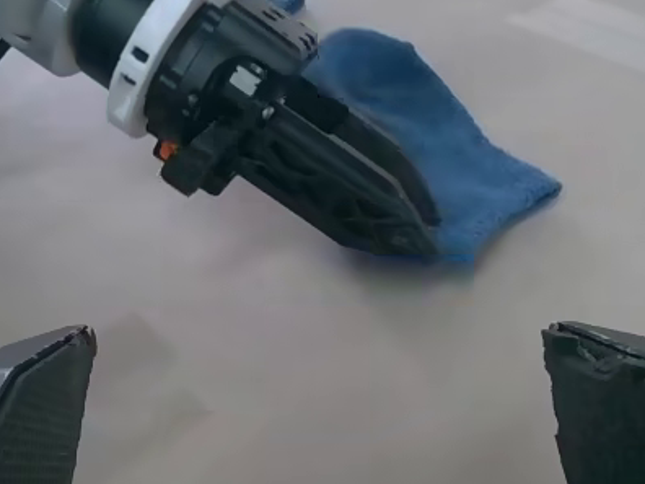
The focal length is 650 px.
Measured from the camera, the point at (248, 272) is 25.8 centimeters away.
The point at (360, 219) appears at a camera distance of 23.1 centimeters.
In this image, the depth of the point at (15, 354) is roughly 7.8 centimeters.
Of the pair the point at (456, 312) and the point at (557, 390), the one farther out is the point at (456, 312).
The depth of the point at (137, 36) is 20.9 centimeters.
